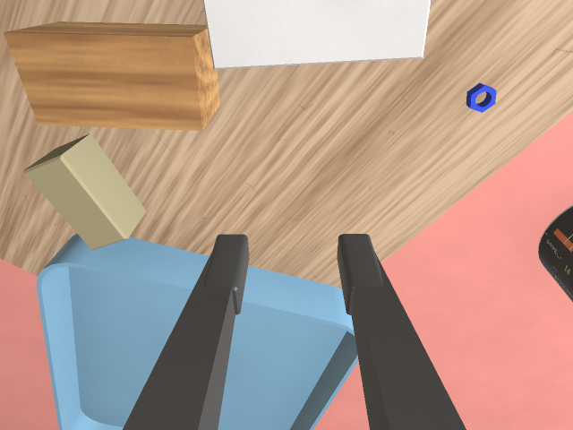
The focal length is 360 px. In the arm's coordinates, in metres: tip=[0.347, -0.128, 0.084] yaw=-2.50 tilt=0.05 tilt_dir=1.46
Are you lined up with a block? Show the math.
Block: pixel (117, 74)
Going straight down, the gripper lands at: (301, 92)
Offset right in the image ≈ -0.082 m
Offset up in the image ≈ 0.019 m
Image right, in the arm's axes = (cos(yaw), sin(yaw)) = (cos(-2.50), sin(-2.50)) = (-0.801, -0.598)
Image up, in the arm's axes = (-sin(yaw), cos(yaw)) = (0.598, -0.801)
Move = offset right × image right + offset up × image up = -0.082 × (-0.801, -0.598) + 0.019 × (0.598, -0.801) = (0.077, 0.034) m
Goal = tip + move = (0.347, -0.128) + (0.077, 0.034) = (0.424, -0.094) m
Length of the move = √(0.077² + 0.034²) = 0.084 m
Lined up (within 0.02 m)? 0.084 ≥ 0.02, so no
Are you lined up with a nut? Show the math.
Nut: pixel (487, 100)
Going straight down, the gripper lands at: (301, 92)
Offset right in the image ≈ 0.103 m
Offset up in the image ≈ -0.004 m
Image right, in the arm's axes = (cos(yaw), sin(yaw)) = (cos(-2.50), sin(-2.50)) = (-0.801, -0.598)
Image up, in the arm's axes = (-sin(yaw), cos(yaw)) = (0.598, -0.801)
Move = offset right × image right + offset up × image up = 0.103 × (-0.801, -0.598) + (-0.004) × (0.598, -0.801) = (-0.085, -0.058) m
Goal = tip + move = (0.347, -0.128) + (-0.085, -0.058) = (0.262, -0.186) m
Length of the move = √((-0.085)² + (-0.058)²) = 0.103 m
Lined up (within 0.02 m)? 0.103 ≥ 0.02, so no
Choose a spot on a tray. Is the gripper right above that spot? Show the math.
Tray: pixel (139, 318)
Going straight down, the gripper lands at: (301, 92)
Offset right in the image ≈ -0.139 m
Offset up in the image ≈ -0.193 m
Image right, in the arm's axes = (cos(yaw), sin(yaw)) = (cos(-2.50), sin(-2.50)) = (-0.801, -0.598)
Image up, in the arm's axes = (-sin(yaw), cos(yaw)) = (0.598, -0.801)
Move = offset right × image right + offset up × image up = -0.139 × (-0.801, -0.598) + (-0.193) × (0.598, -0.801) = (-0.004, 0.238) m
Goal = tip + move = (0.347, -0.128) + (-0.004, 0.238) = (0.343, 0.110) m
Length of the move = √((-0.004)² + 0.238²) = 0.238 m
Lined up (within 0.02 m)? 0.238 ≥ 0.02, so no
